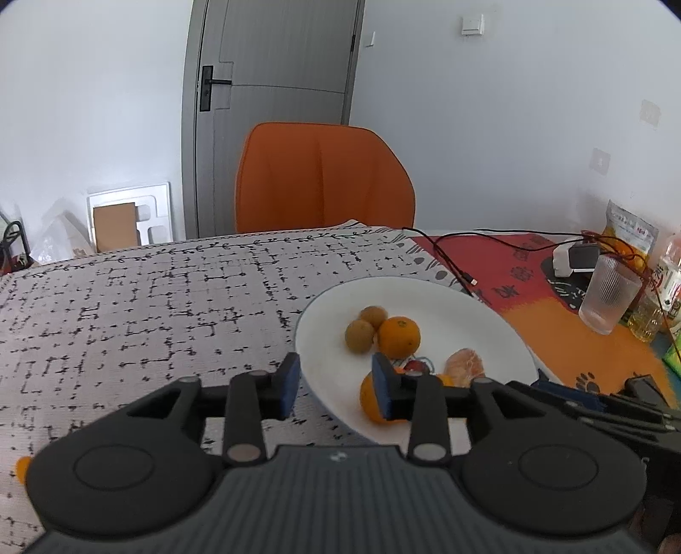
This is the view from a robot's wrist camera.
the brown fruit seen at x=360, y=331 physical width: 0.024 m
the orange seen at x=398, y=333 physical width: 0.036 m
the brown fruit seen at x=360, y=331 distance from viewpoint: 0.266 m
the white plate observed depth: 0.300 m
